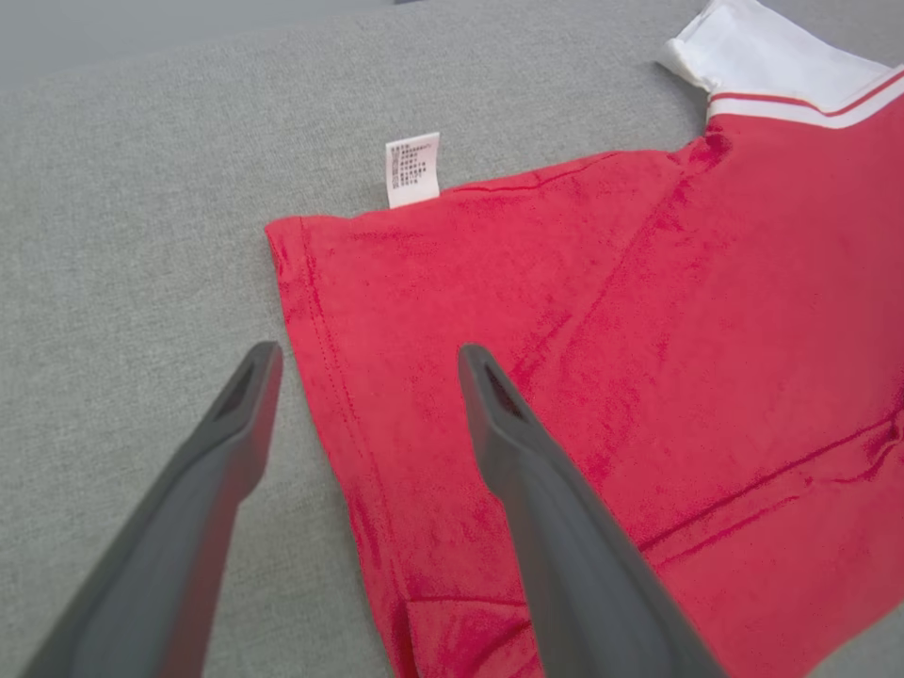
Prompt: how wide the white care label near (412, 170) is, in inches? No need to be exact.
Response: Approximately 1 inch

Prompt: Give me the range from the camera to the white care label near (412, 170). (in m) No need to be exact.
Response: Approximately 0.23 metres

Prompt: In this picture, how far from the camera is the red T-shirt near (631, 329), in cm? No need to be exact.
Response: Approximately 21 centimetres

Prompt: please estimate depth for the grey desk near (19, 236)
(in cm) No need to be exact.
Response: Approximately 22 centimetres

